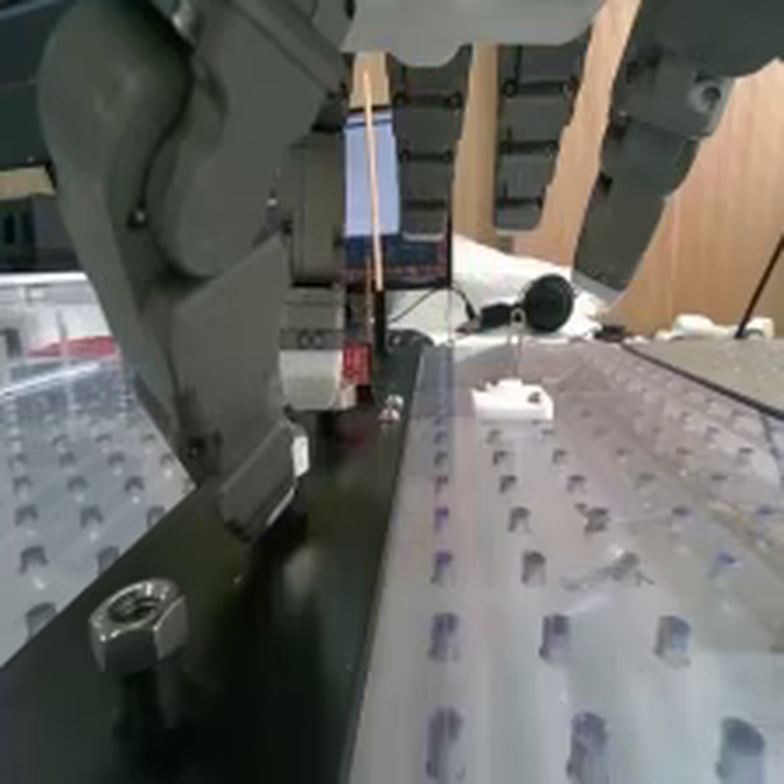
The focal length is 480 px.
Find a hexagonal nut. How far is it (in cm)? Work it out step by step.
Position in the image: (141, 624)
Opposite edges: (132, 587), (146, 670)
Span in pixels = sqrt((146 - 132)^2 + (670 - 587)^2) = 84 px
Real span ≈ 1.3 cm
Depth = focal length * real span / span in pixels = 480 * 1.3 / 84 = 7.4 cm
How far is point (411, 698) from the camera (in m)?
0.090
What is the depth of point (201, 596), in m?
0.108
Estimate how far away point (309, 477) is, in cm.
16.8
